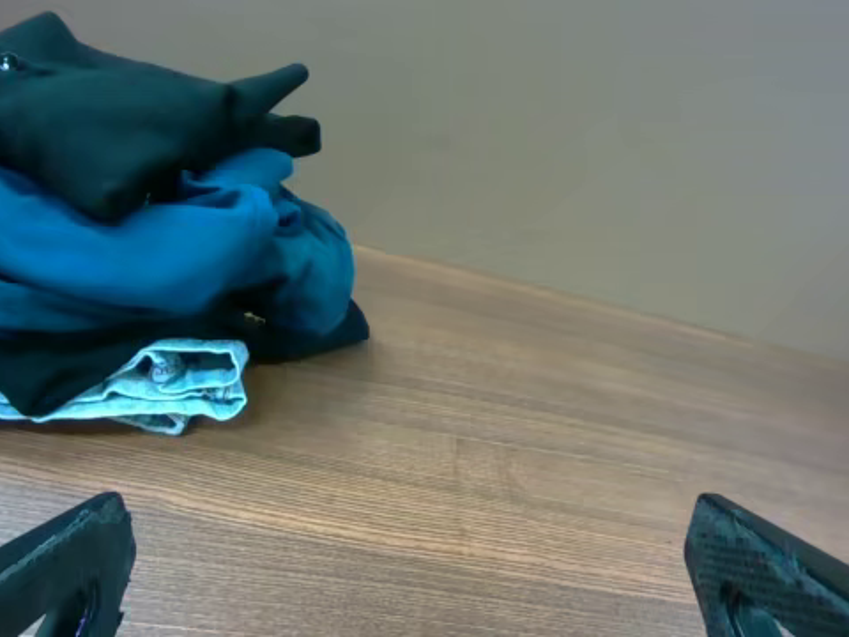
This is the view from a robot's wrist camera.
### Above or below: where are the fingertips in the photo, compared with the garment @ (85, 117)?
Below

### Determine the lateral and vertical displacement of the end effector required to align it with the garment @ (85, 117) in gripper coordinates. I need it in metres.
Left by 0.159 m; up by 0.039 m

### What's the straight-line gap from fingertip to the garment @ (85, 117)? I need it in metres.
About 0.274 m

